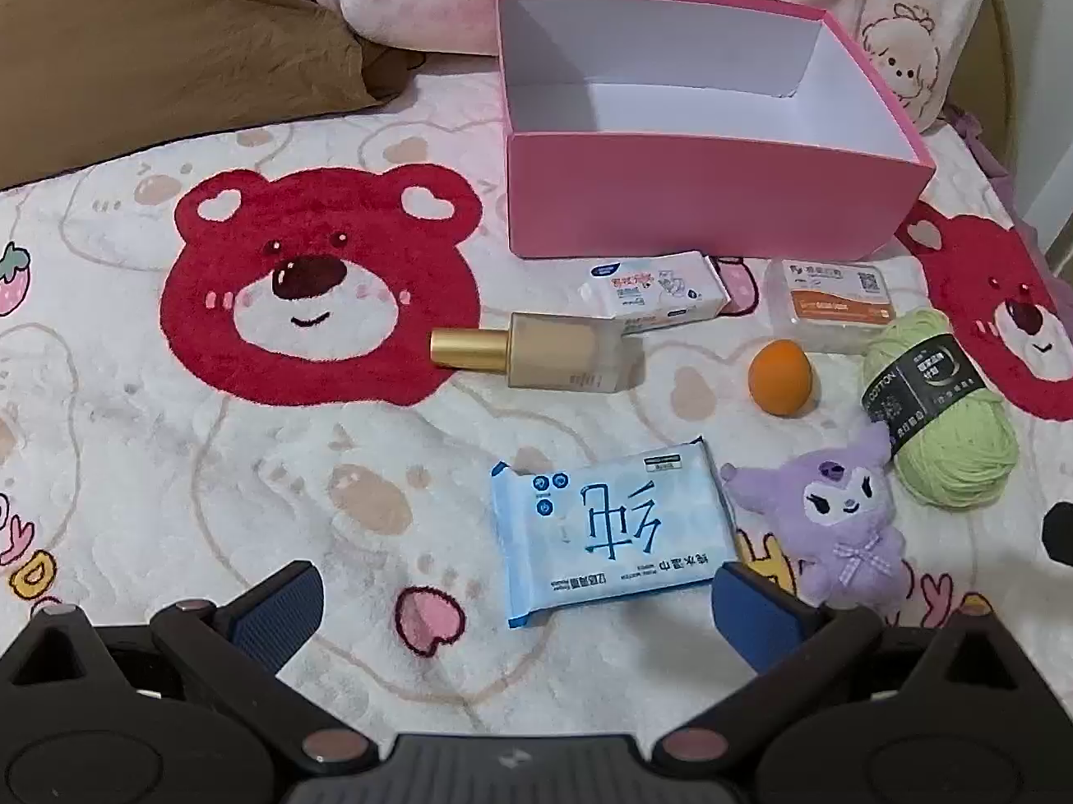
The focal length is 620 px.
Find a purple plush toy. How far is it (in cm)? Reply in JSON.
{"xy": [826, 505], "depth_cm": 28.0}
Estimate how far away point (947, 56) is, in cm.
39.2
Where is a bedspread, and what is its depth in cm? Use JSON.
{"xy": [127, 386], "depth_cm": 33.6}
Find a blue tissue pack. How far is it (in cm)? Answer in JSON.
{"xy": [639, 524], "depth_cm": 29.6}
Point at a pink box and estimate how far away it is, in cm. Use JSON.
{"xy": [671, 119], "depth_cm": 44.2}
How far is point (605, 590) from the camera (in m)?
0.275
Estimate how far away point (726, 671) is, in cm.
27.3
